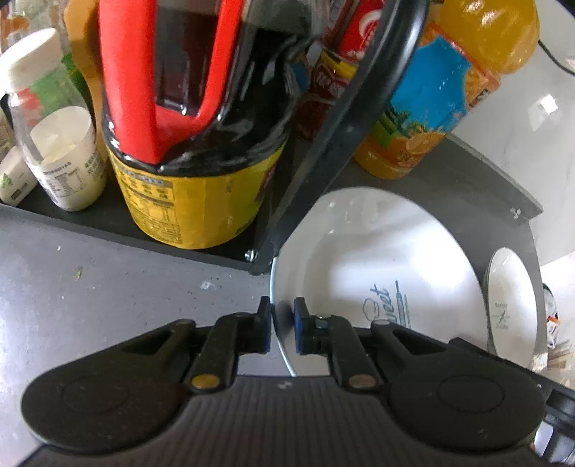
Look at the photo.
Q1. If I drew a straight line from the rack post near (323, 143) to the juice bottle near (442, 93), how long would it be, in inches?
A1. approx. 6.5 inches

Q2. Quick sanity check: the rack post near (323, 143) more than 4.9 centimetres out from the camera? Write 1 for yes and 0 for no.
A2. 1

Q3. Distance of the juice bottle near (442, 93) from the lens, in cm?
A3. approx. 15.8 centimetres

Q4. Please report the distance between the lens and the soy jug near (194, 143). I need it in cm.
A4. approx. 8.8 centimetres

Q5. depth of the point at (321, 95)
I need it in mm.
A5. approx. 204 millimetres

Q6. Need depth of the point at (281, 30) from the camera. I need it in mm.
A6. approx. 64 millimetres

